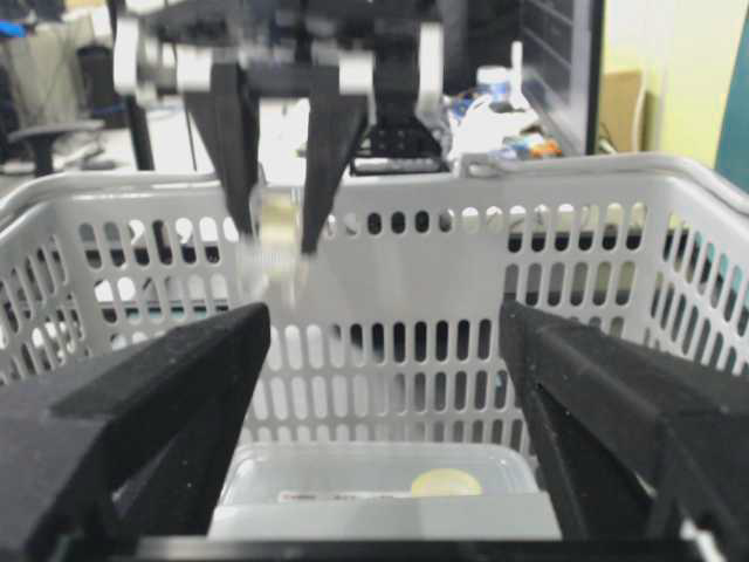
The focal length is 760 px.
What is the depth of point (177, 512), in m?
0.118
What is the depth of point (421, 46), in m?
0.279
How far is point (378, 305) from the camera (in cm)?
43.2
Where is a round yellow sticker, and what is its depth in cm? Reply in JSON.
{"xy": [435, 482], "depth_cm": 41.9}
